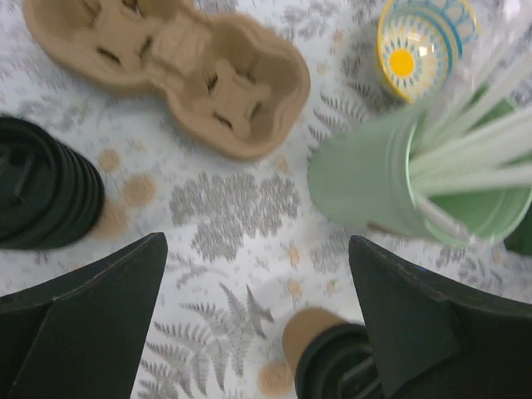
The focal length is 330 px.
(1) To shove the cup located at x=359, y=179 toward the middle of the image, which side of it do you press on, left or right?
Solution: Right.
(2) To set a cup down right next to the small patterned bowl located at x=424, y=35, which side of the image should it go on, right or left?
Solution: Right.
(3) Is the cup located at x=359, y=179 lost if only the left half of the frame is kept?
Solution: Yes.
